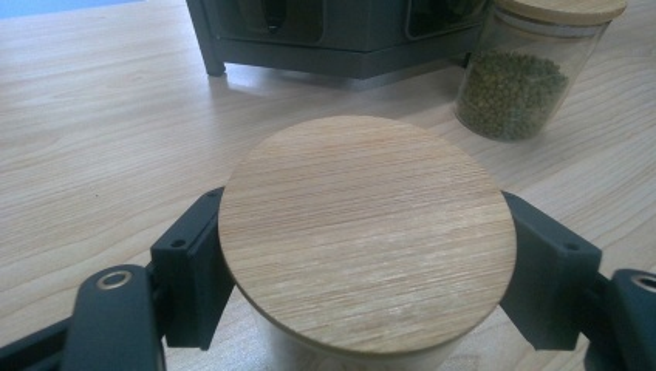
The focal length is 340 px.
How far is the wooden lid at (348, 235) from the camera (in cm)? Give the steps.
Physical size ≈ 6.0 cm
Endpoints: (220, 235), (514, 235)
Size in the image = 514 - 220 = 294 px
Distance = focal length · physical size / size in the image = 340 · 6.0 / 294 = 6.9 cm
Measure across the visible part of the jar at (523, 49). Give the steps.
Physical size ≈ 6.3 cm
Endpoints: (484, 23), (572, 81)
Size in the image = √((572 - 484)² + (81 - 23)²) = 105 px
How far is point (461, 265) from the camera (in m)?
0.06
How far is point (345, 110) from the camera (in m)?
0.25
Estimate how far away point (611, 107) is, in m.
0.26
